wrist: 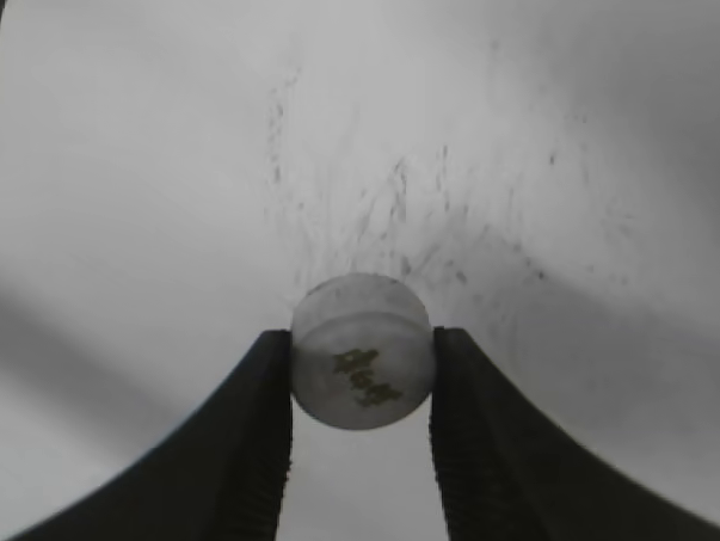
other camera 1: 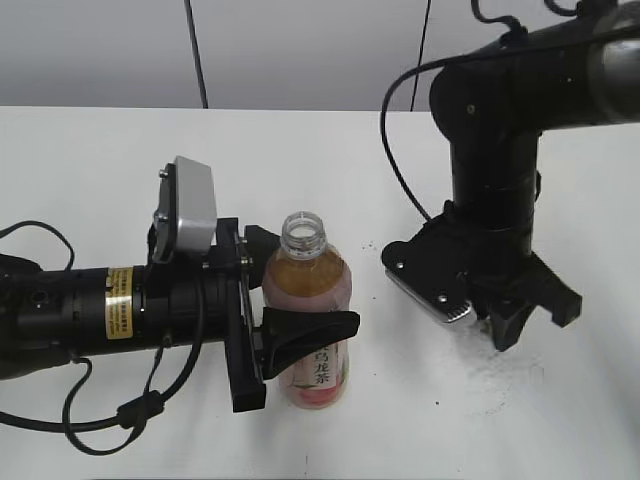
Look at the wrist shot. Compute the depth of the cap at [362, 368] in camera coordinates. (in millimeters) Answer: The depth is 115 mm.
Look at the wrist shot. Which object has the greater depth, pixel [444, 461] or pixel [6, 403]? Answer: Looks like pixel [6, 403].
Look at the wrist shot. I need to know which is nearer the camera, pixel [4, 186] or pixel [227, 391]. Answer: I'd say pixel [227, 391].
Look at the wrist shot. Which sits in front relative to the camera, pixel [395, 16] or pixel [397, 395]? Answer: Looks like pixel [397, 395].
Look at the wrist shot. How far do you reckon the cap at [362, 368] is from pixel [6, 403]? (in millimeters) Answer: Roughly 204 mm.
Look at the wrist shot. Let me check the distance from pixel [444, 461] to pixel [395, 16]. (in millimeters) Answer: It comes to 104 mm.
